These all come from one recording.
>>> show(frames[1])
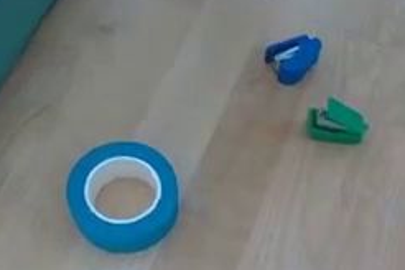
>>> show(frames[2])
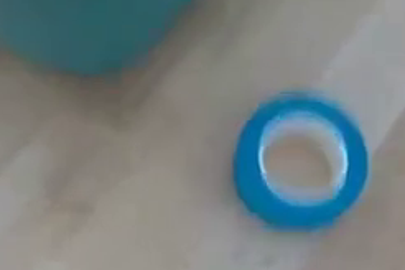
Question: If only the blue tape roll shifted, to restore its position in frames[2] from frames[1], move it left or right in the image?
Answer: right

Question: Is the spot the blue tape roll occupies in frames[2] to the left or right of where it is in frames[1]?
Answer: right

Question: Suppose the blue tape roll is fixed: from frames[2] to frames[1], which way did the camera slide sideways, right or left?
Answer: right

